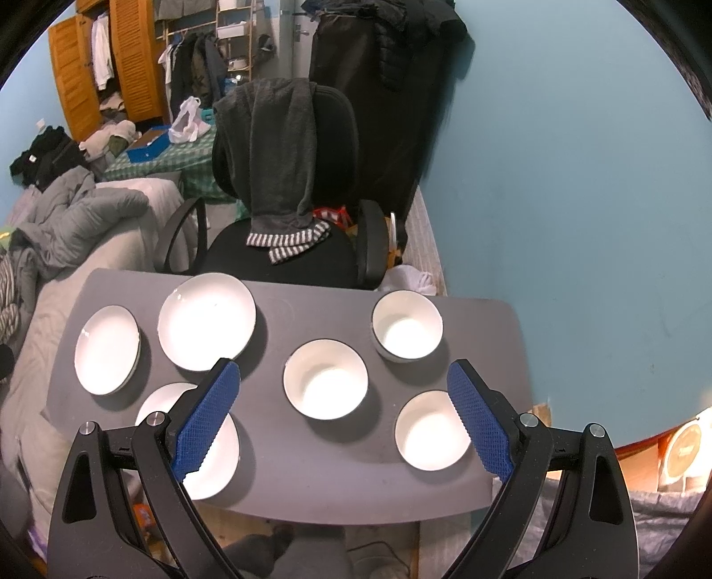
In camera coordinates, the spot at pixel (522, 438) has a depth of 6.2 centimeters.
The distance of the spot at pixel (309, 164) from the spot at pixel (386, 522) is about 85.1 centimeters.
When the spot at pixel (386, 522) and the spot at pixel (352, 112) are compared by distance to the camera, the closer is the spot at pixel (386, 522).
A string stretched from the spot at pixel (338, 272) to the spot at pixel (522, 438) would measure 73.6 centimeters.
Of the spot at pixel (568, 222) and the spot at pixel (338, 272), the one with the larger depth is the spot at pixel (338, 272).
The spot at pixel (281, 272) appears at a camera distance of 77.5 centimeters.
